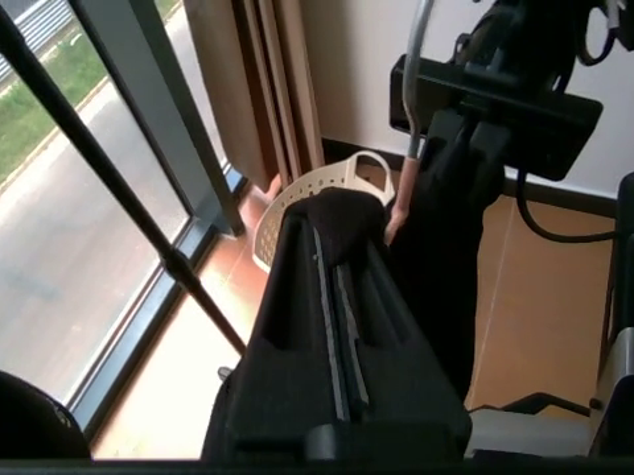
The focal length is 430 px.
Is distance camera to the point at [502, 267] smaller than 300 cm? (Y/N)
Y
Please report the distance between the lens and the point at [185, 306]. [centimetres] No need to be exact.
Around 138 cm.
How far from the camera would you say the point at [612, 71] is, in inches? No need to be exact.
I'd estimate 43 in.
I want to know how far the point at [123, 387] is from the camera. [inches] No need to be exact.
49 in, roughly.
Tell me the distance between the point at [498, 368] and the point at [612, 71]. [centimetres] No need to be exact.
82 cm or so.
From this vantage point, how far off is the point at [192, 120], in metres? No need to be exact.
It's about 0.98 m away.
